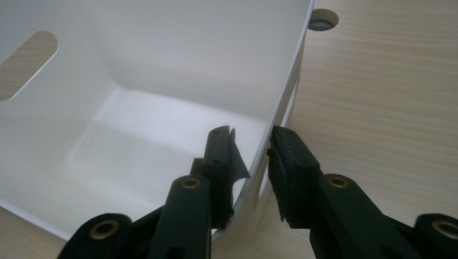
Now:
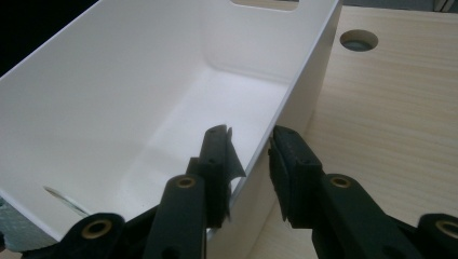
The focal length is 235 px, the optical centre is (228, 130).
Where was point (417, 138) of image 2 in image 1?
[372, 114]
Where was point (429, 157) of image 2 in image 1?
[382, 130]
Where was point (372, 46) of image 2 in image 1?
[333, 25]
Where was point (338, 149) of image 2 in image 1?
[299, 129]
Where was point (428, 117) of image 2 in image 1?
[383, 92]
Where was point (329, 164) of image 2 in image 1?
hidden
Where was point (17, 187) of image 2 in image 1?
out of view
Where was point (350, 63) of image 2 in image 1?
[312, 43]
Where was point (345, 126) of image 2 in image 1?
[306, 107]
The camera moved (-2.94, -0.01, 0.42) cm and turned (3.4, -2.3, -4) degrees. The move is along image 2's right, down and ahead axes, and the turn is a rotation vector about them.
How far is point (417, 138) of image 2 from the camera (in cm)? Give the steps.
In image 1: (372, 114)
Lens distortion: small
With the camera's turn undone = (372, 114) rotated by (-3.4, 2.3, 4) degrees = (385, 138)
Disparity in x = 385 − 417 = -32 px
Pixels from centre = 385 − 228 = 157 px
Depth = (focal length × move right − pixels from centre × move ahead) / disparity = (235 × (-2.94) − 157 × 0.42) / (-32) = (-690.9 − 65.94) / (-32) = -756.84 / (-32) = 23.7 cm
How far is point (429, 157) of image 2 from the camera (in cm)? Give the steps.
In image 1: (382, 130)
Lens distortion: small
With the camera's turn undone = (382, 130) rotated by (-3.4, 2.3, 4) degrees = (395, 156)
Disparity in x = 395 − 429 = -34 px
Pixels from centre = 395 − 228 = 167 px
Depth = (focal length × move right − pixels from centre × move ahead) / disparity = (235 × (-2.94) − 167 × 0.42) / (-34) = (-690.9 − 70.14) / (-34) = -761.04 / (-34) = 22.4 cm
